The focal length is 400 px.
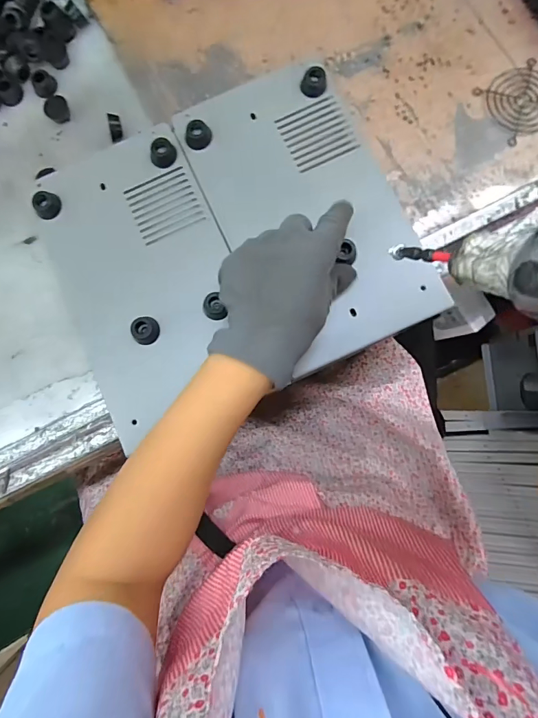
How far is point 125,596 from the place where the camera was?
0.255m

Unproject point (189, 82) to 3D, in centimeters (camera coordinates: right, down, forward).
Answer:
(-8.1, -27.8, 39.0)

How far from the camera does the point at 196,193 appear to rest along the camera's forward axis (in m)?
0.362

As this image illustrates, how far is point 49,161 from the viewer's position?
14.85 inches

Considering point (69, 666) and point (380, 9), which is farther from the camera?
point (380, 9)

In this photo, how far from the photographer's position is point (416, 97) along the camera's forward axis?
39.4cm

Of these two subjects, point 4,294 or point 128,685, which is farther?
point 4,294

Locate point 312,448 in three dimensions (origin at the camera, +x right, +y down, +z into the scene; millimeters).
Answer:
(49, 104, 470)

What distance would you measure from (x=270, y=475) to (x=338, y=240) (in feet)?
0.820

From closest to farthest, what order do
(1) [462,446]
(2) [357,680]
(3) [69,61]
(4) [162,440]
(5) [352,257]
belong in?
1. (2) [357,680]
2. (4) [162,440]
3. (5) [352,257]
4. (3) [69,61]
5. (1) [462,446]

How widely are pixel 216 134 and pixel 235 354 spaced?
0.228m

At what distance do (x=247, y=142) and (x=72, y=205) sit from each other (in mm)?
174

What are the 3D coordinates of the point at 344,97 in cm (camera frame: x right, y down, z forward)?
(7.3, -25.8, 39.3)

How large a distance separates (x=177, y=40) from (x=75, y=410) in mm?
382

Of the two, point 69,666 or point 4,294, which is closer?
point 69,666

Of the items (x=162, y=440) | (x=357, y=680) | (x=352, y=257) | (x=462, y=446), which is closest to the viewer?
(x=357, y=680)

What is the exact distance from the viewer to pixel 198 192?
36.2 cm

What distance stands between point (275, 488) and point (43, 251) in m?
0.324

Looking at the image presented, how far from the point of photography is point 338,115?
0.371 meters

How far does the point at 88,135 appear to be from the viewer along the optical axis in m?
0.382

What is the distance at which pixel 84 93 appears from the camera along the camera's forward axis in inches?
15.27

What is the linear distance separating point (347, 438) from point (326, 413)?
4.4 centimetres

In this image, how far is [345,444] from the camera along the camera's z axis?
480mm
